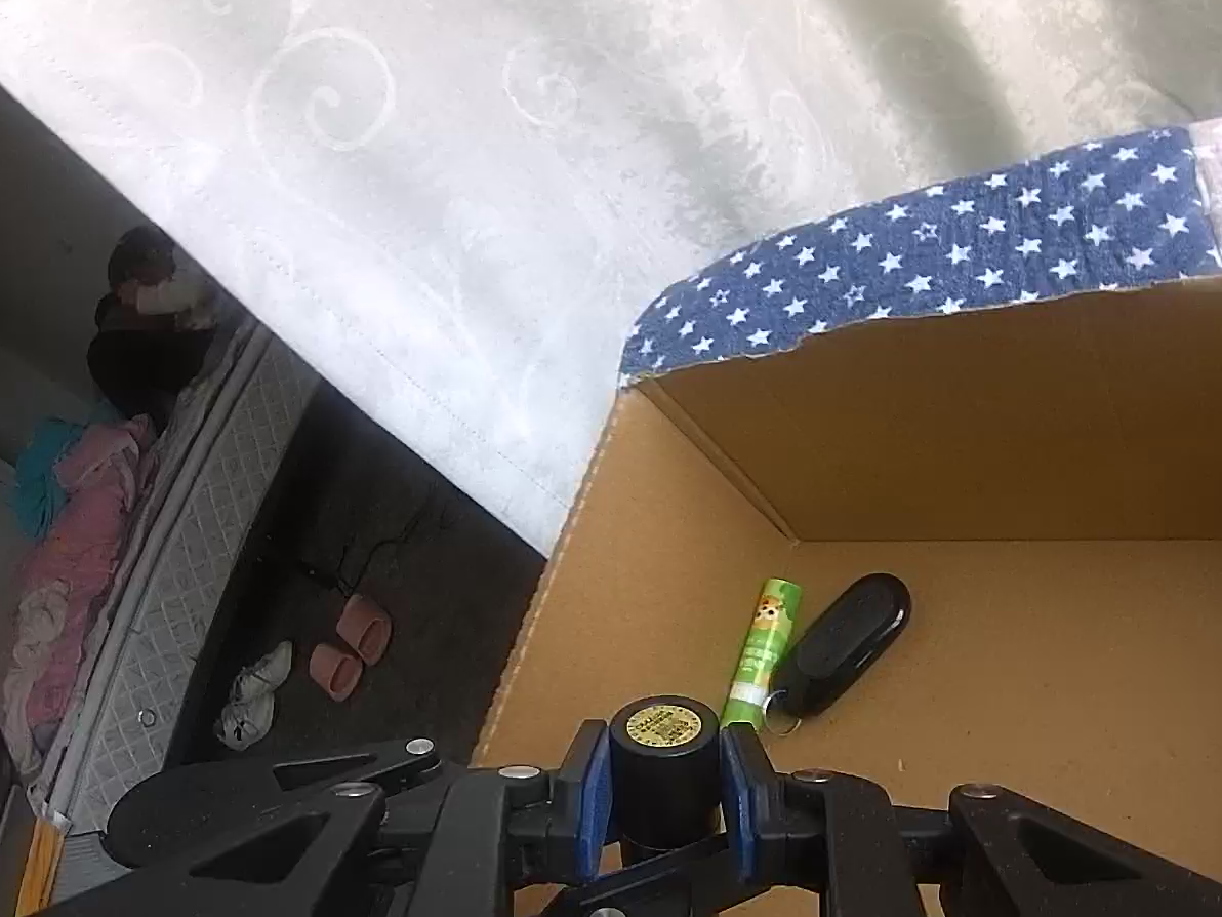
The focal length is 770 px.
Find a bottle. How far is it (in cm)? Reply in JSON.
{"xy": [665, 760], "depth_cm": 12.4}
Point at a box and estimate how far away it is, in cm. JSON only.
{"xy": [1084, 432], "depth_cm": 19.2}
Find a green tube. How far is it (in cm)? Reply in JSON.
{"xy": [761, 652], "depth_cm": 28.6}
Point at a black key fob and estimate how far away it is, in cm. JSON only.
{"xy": [850, 642], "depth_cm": 26.1}
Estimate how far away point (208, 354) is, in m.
1.78
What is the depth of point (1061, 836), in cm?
7.4
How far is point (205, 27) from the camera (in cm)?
25.8
